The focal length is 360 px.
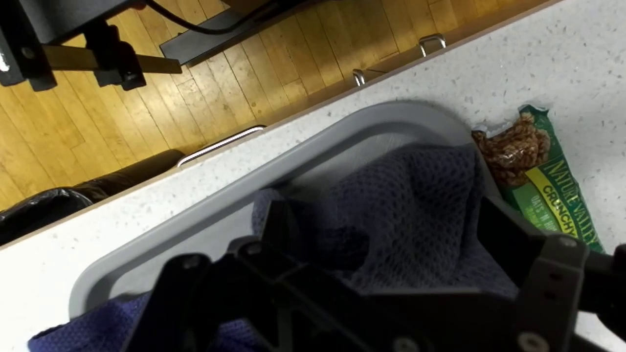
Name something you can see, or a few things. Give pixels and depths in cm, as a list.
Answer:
- green granola bar [552,191]: 21.3 cm

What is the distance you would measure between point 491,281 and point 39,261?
30.3 cm

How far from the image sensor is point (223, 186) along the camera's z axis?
238 millimetres

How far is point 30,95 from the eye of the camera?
110.5 centimetres

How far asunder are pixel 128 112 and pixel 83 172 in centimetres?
26.7

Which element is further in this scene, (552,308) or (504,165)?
(504,165)

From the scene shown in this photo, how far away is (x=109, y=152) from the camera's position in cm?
115.2

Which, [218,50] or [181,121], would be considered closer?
[218,50]

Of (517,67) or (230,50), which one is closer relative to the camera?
(517,67)

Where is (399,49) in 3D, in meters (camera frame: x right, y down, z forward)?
(0.238, -0.350, 1.020)

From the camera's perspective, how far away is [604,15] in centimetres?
20.5

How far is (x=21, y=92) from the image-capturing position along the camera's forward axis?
43.47 inches

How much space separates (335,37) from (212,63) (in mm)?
371

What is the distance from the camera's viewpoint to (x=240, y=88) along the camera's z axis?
1.080 metres

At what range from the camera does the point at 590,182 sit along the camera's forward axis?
0.764ft

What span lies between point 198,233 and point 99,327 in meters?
0.091

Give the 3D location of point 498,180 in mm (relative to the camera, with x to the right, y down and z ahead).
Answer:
(109, 5, 214)

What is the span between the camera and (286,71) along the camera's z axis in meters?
1.058
